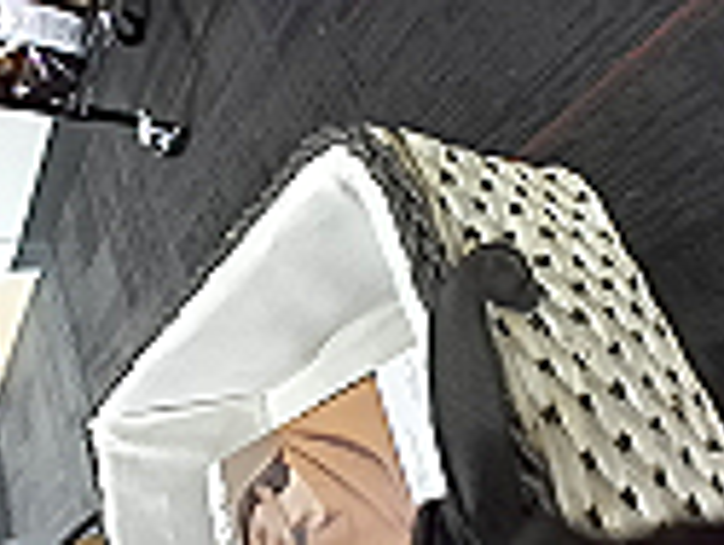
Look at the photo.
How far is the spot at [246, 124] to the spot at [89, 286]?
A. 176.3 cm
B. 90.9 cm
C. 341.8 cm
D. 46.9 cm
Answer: B. 90.9 cm
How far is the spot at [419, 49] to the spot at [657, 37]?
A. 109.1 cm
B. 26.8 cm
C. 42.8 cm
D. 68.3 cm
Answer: B. 26.8 cm
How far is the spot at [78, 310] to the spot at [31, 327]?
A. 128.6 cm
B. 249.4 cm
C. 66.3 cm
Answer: C. 66.3 cm
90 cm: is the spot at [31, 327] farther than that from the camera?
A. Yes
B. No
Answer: A. Yes
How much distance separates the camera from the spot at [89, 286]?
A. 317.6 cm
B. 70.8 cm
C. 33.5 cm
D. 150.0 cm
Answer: D. 150.0 cm
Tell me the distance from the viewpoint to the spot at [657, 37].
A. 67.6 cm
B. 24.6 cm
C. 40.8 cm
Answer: C. 40.8 cm
